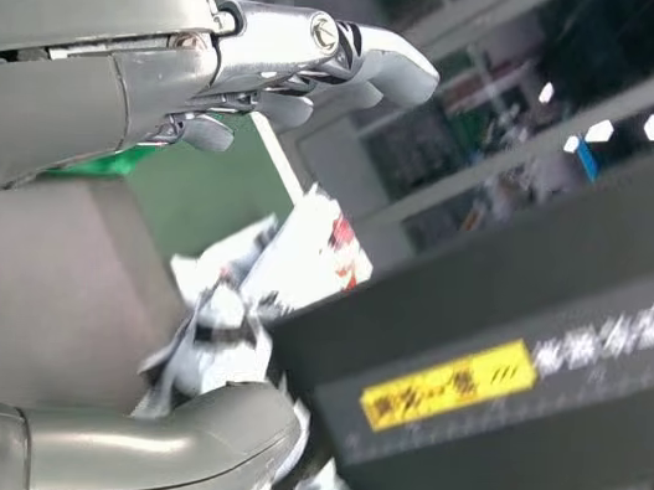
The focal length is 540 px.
depth of the surface at column 637, row 103
Answer in centimeters.
231.8 centimeters

depth of the surface at column 494, row 326
Answer in centimeters.
28.6 centimeters

depth of the surface at column 365, row 303
Answer in centimeters.
30.8 centimeters

depth of the surface at column 324, row 382
Answer in centimeters.
32.3 centimeters

depth of the surface at column 501, row 321
Answer in centimeters.
28.4 centimeters

depth of the surface at column 380, row 403
Answer in centimeters.
31.3 centimeters

